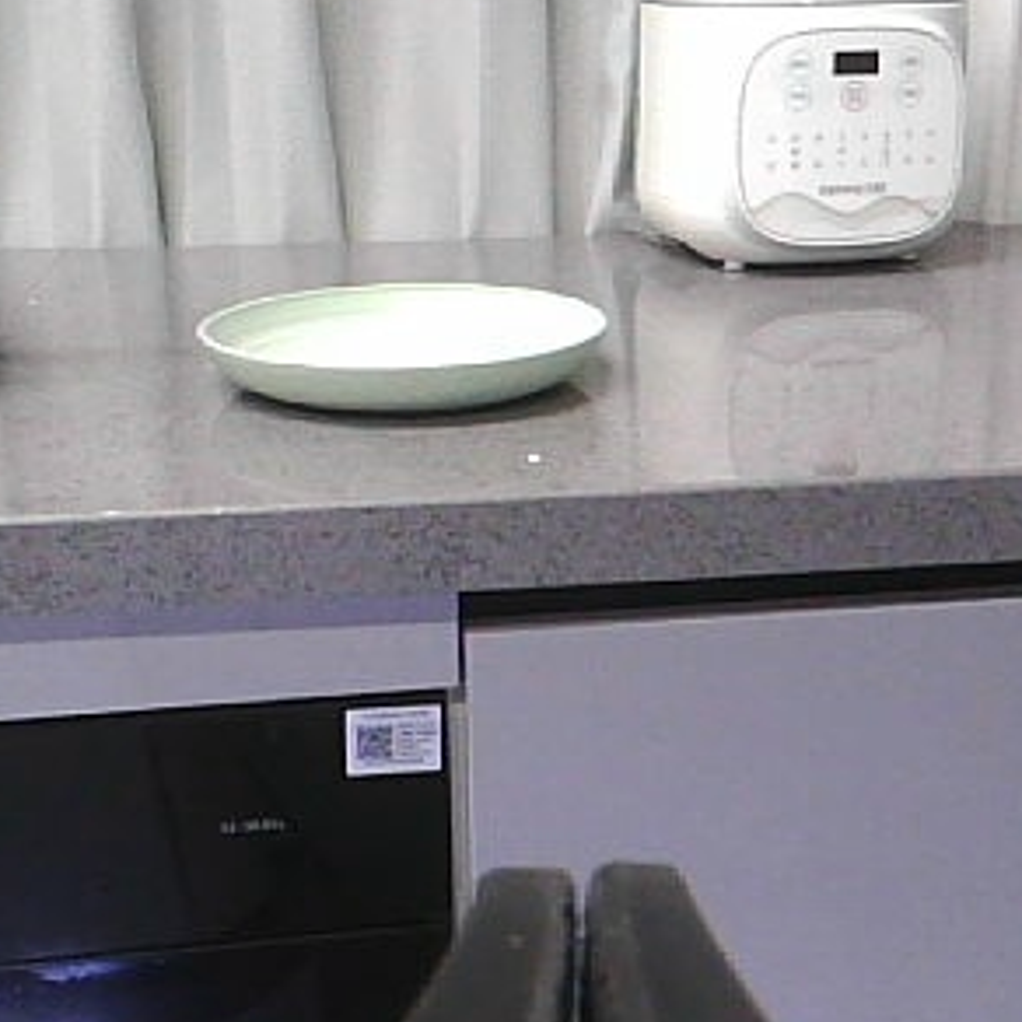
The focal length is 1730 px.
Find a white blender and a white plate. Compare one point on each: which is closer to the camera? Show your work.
White blender: pixel (806, 12), depth ≈ 105.5 cm
White plate: pixel (439, 327), depth ≈ 90.7 cm
Compare the depths: 90.7 < 105.5
Answer: white plate
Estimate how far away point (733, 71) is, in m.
1.063
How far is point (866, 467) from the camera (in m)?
0.710
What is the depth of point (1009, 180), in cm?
131.7
